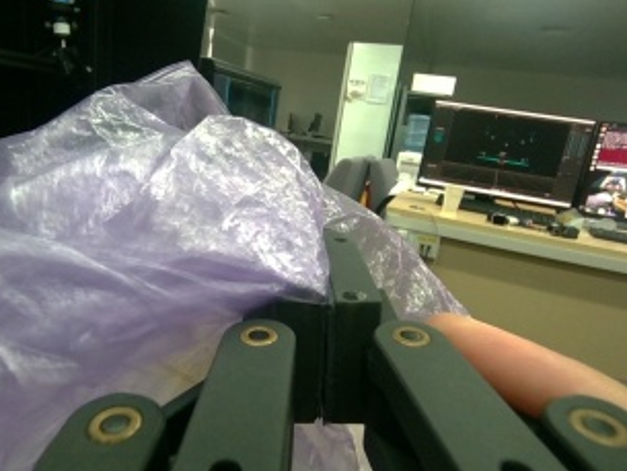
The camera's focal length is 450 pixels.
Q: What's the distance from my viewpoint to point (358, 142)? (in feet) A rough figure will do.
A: 16
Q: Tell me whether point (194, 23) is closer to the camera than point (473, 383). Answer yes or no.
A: no
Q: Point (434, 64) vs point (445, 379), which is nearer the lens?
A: point (445, 379)
